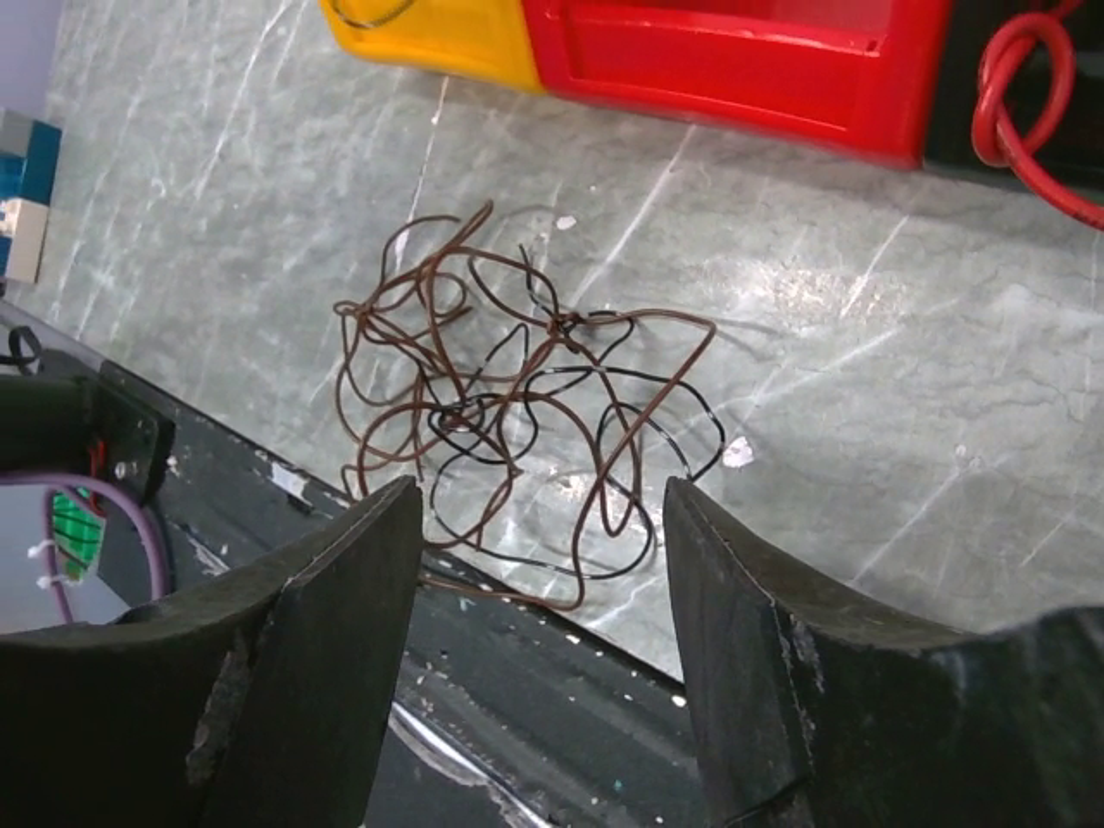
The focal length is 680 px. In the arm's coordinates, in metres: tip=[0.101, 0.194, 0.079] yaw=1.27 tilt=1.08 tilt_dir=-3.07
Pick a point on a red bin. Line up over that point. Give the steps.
Red bin: pixel (834, 73)
Spot straight below the gripper: (691, 487)
Error right in the image ~ 0.056 m
Error up in the image ~ 0.097 m
Image right, in the arm's axes = (cos(yaw), sin(yaw)) = (cos(1.27), sin(1.27)) = (0.296, 0.955)
Image up, in the arm's axes = (-sin(yaw), cos(yaw)) = (-0.955, 0.296)
Move = error right * image right + error up * image up = 0.056 * (0.296, 0.955) + 0.097 * (-0.955, 0.296) = (-0.076, 0.082) m
New position = tip + move = (0.101, 0.194) + (-0.076, 0.082) = (0.025, 0.276) m
Length of the move = sqrt((-0.076)**2 + 0.082**2) = 0.112 m
Lined up before the move (within 0.02 m)? 0.112 >= 0.02, so no
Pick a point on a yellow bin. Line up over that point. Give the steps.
Yellow bin: pixel (476, 38)
Spot straight below the gripper: (691, 487)
Error right in the image ~ -0.058 m
Error up in the image ~ 0.150 m
Image right, in the arm's axes = (cos(yaw), sin(yaw)) = (cos(1.27), sin(1.27)) = (0.296, 0.955)
Image up, in the arm's axes = (-sin(yaw), cos(yaw)) = (-0.955, 0.296)
Move = error right * image right + error up * image up = -0.058 * (0.296, 0.955) + 0.150 * (-0.955, 0.296) = (-0.160, -0.011) m
New position = tip + move = (0.101, 0.194) + (-0.160, -0.011) = (-0.059, 0.183) m
Length of the move = sqrt((-0.160)**2 + (-0.011)**2) = 0.160 m
Lined up before the move (within 0.02 m)? 0.160 >= 0.02, so no
